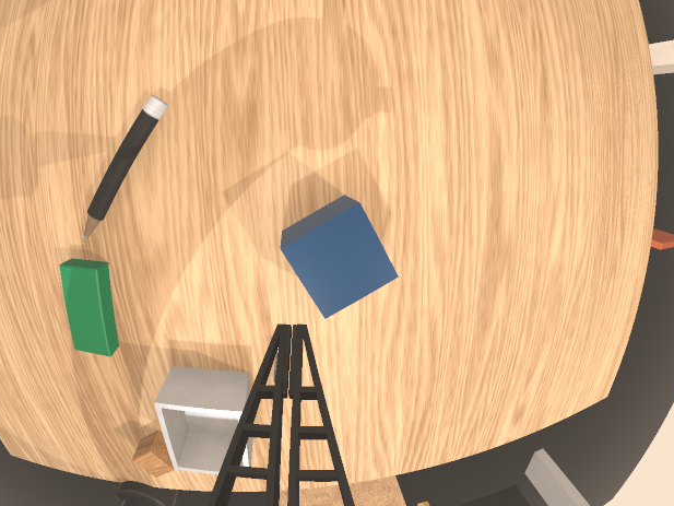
<question>The block at (337,255) vs the bin at (202,431), which is nearer the lens? Answer in JSON.</question>
<answer>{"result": "block"}</answer>
<question>Give the depth of the marker at (123,162) relative to the camera. [centimeters] Answer in JSON.</question>
<answer>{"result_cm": 22.1}</answer>
<question>In this picture, how far from the camera is point (369,82) (centimeters)? Answer in JSON.</question>
<answer>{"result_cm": 24.9}</answer>
